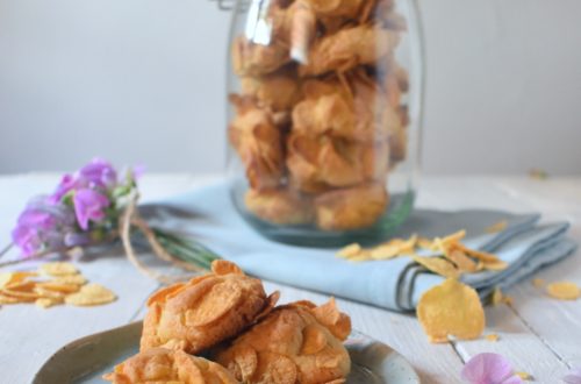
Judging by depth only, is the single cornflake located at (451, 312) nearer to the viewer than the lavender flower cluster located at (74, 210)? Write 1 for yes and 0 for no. 1
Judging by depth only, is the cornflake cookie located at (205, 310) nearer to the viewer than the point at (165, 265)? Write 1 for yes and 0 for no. 1
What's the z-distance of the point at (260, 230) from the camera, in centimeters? About 70.0cm.
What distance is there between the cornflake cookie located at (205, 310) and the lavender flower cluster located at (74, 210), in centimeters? About 22.6cm.
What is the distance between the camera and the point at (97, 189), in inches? About 27.7in.
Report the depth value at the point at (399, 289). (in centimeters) About 60.1cm.
